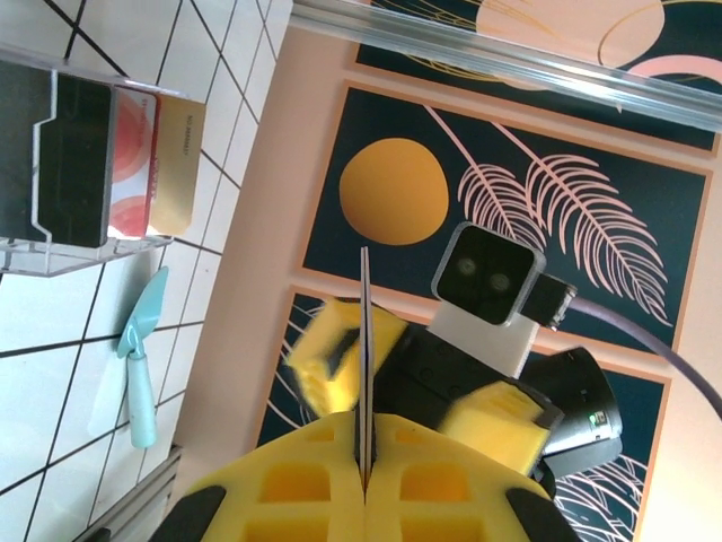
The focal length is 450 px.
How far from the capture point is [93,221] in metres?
0.236

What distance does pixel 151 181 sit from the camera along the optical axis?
0.272m

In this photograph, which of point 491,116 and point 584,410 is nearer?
point 584,410

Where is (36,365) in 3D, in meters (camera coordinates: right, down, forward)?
(-0.221, 0.063, 0.302)

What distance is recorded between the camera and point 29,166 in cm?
21.1

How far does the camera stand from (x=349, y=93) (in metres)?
0.737

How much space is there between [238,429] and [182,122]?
0.540 meters

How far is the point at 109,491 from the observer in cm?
46.7

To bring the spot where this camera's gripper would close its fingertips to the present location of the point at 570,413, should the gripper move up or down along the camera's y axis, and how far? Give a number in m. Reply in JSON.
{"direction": "down", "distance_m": 0.048}

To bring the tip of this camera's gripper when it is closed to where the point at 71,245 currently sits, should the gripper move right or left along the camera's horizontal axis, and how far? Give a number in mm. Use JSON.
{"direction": "left", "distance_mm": 155}

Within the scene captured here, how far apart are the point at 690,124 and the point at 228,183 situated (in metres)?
0.756

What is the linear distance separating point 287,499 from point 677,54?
0.905 m

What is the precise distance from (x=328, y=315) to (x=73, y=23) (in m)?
0.238

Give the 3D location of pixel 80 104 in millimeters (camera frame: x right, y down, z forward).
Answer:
(-133, -81, 211)

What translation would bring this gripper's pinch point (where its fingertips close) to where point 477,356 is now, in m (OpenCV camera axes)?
(0.059, 0.008, 0.132)

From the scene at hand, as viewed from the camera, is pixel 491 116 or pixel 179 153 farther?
pixel 491 116

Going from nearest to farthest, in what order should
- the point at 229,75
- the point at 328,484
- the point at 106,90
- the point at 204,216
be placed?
the point at 328,484 < the point at 106,90 < the point at 229,75 < the point at 204,216

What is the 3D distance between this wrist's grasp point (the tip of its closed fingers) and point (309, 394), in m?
0.095

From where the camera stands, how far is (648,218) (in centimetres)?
73.2

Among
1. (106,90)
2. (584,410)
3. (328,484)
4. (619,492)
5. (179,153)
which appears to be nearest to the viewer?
(328,484)

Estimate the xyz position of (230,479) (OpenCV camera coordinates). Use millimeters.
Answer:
(-19, 30, 65)

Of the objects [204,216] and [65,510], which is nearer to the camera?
[65,510]

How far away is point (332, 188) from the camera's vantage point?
725mm

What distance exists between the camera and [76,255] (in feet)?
0.803

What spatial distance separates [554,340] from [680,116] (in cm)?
42.8

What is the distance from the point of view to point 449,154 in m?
0.736

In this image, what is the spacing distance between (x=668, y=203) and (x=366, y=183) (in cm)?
50.3
